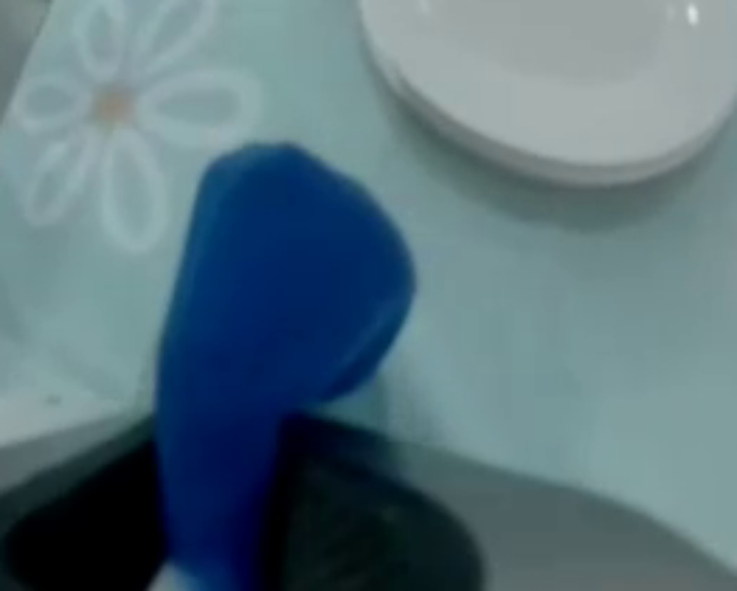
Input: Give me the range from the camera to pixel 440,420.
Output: about 0.160 meters
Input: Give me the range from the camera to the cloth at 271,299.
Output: about 0.083 meters
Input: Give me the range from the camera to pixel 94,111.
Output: about 0.171 meters
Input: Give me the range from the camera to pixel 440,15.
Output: about 0.143 meters
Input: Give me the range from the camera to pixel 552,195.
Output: about 0.154 meters
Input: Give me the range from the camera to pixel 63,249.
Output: about 0.174 meters
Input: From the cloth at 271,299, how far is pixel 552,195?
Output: about 0.117 meters
